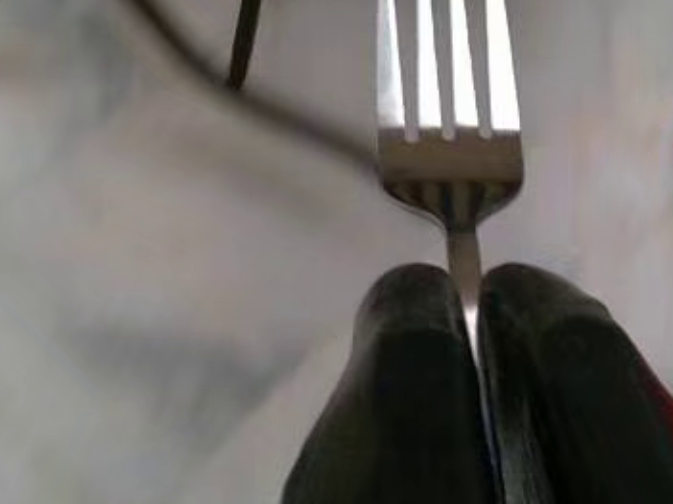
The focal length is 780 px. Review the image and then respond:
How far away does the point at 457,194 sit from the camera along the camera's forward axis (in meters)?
0.112

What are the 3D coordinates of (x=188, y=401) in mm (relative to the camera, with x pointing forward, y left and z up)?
(705, 135, -136)

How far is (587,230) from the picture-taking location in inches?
31.25

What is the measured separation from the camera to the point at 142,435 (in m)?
0.686

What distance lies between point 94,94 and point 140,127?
0.211ft

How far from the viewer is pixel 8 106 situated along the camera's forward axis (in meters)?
0.822

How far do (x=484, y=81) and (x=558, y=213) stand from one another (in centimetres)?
70.8

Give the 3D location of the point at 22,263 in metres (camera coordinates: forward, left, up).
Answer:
(0.763, 0.311, -0.011)

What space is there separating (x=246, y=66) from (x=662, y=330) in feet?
1.588

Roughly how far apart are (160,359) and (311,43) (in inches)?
14.99

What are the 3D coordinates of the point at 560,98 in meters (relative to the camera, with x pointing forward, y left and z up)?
(0.842, -0.248, 0.170)

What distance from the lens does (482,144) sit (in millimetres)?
115

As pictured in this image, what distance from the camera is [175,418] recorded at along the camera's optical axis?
27.39 inches

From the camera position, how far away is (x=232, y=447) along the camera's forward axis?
0.686m

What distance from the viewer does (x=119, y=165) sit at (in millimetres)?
808

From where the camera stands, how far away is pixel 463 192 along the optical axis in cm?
11.1

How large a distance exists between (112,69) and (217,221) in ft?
0.702
